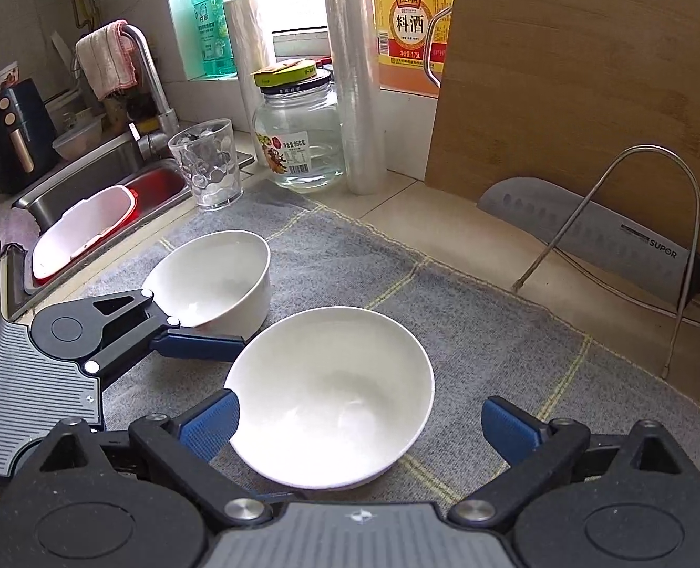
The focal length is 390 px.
Q1. Give me the range from the camera to the tumbler at 206,166.
A1. Roughly 41.8 cm.

Q2. Which object lies further away from the lens, the plain white bowl at 216,276 or the sink at 161,183?
A2. The sink.

Q3. Give me the range from the camera to the point at 158,17.
A3. Roughly 65.2 cm.

